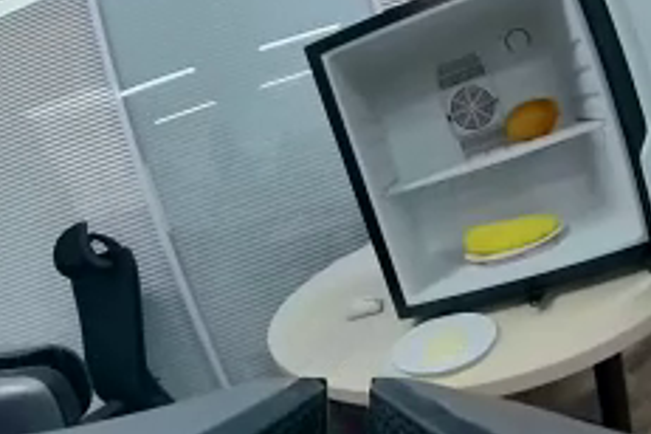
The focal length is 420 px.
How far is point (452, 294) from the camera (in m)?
0.638
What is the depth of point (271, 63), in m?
1.630
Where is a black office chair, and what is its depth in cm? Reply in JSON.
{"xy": [94, 291], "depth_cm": 125.5}
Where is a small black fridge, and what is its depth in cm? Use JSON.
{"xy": [460, 190], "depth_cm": 79.4}
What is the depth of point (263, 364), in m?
1.581
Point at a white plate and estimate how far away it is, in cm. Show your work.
Location: (443, 345)
Opposite edges: (397, 366), (493, 325)
Size in pixels = sqrt((493 - 397)^2 + (366 - 325)^2) = 104 px
Real size: about 14.7 cm
Distance from the camera = focal length * real size / size in pixels = 420 * 14.7 / 104 = 59.4 cm
